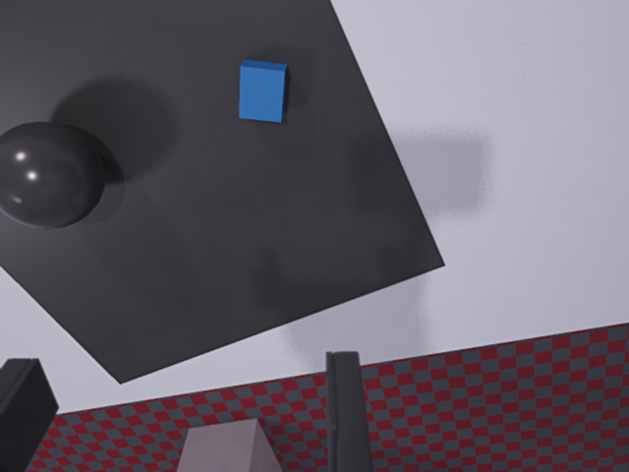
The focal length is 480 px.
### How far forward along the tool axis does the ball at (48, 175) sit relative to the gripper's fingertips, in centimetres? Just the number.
17.9

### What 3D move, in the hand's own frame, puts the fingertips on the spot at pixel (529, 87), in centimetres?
right by 16.4, up by 1.0, forward by 22.7

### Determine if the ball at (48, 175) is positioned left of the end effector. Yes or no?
Yes

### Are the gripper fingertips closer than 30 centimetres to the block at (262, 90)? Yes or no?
Yes

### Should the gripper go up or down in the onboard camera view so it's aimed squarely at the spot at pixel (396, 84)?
up

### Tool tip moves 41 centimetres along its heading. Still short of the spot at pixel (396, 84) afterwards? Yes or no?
No

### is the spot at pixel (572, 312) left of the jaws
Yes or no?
No

